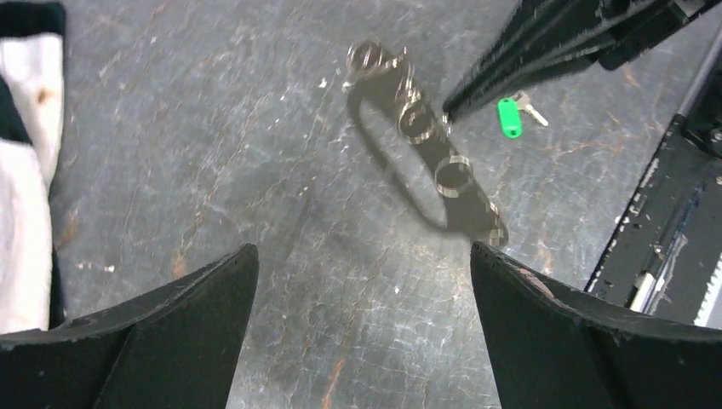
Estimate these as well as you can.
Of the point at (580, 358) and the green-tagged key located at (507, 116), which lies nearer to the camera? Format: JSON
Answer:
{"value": "point at (580, 358)"}
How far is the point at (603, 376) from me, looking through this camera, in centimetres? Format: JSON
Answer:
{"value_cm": 7}
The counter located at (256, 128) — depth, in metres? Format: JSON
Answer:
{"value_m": 0.37}
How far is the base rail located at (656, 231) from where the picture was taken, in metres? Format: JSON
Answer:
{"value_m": 0.41}
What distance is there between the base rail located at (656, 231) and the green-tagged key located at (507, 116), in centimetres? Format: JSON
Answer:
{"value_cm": 21}
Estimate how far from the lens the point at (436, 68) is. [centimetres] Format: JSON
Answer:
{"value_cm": 42}
